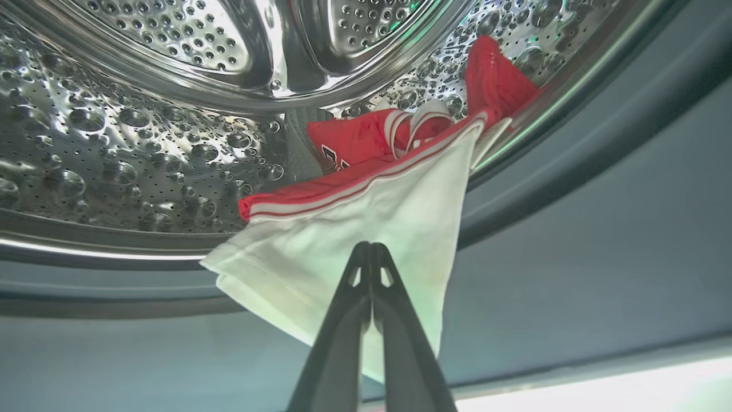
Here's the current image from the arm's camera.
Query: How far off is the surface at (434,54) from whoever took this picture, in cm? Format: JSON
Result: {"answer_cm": 32.7}
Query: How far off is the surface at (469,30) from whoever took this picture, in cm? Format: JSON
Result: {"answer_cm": 29.1}
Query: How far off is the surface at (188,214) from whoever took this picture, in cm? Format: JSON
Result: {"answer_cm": 28.6}
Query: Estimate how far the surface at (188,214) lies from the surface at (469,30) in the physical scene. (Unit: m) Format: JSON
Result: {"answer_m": 0.355}
